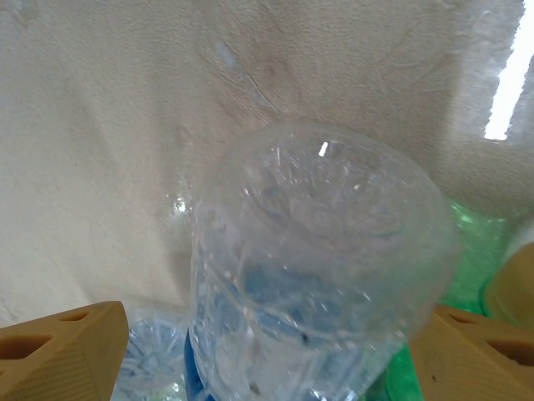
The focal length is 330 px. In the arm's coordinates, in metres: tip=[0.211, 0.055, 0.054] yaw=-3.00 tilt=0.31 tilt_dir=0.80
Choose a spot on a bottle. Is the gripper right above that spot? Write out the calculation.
Bottle: pixel (325, 242)
Where the gripper would land: (295, 221)
Error right in the picture: about 0.013 m
Error up in the picture: about 0.010 m, after correcting for the viewing angle (in raw pixels, the point is below the landing spot)
Picture right, in the arm's axes = (cos(yaw), sin(yaw)) = (cos(-3.00), sin(-3.00)) = (-0.990, -0.141)
Picture up, in the arm's axes = (-sin(yaw), cos(yaw)) = (0.141, -0.990)
Move = error right * picture right + error up * picture up = 0.013 * (-0.990, -0.141) + 0.010 * (0.141, -0.990) = (-0.011, -0.012) m
Goal = tip + move = (0.211, 0.055) + (-0.011, -0.012) = (0.200, 0.043) m
Distance to move = sqrt((-0.011)^2 + (-0.012)^2) = 0.016 m
Lined up (within 0.02 m)? 0.016 < 0.02, so yes
